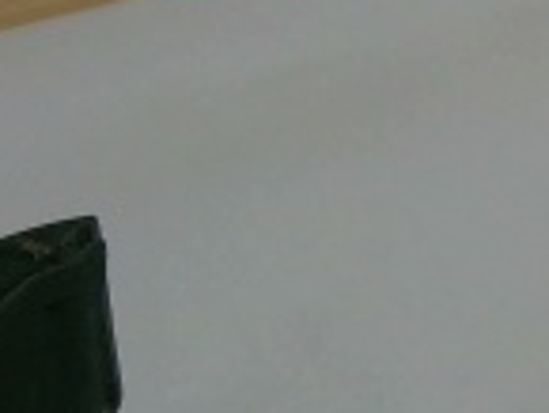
Q: How far apart, point to point, are the spot at (528, 70) and the spot at (88, 107) in mm? Roughly is fine.
A: 182 mm.
Q: Where along the depth axis is the spot at (247, 130), counting from the camera in mm? Roughly is fine.
A: 326 mm.
Q: Give me the depth of the spot at (528, 70). (Unit: mm) Roughly is fine.
A: 345 mm.
Q: How much further from the camera does the spot at (88, 107) appear to be than the spot at (304, 316) in mm? Roughly is fine.
A: 106 mm.
Q: For the spot at (399, 107) and the spot at (293, 384), whose distance to the camera is larger?
A: The spot at (399, 107).
Q: What depth does the camera see the spot at (547, 297) at in mm? Roughly is fine.
A: 237 mm.
Q: Compute the norm of the vector from the spot at (547, 297) to the spot at (304, 316). (Unit: mm) Roughly is fine.
A: 73 mm.
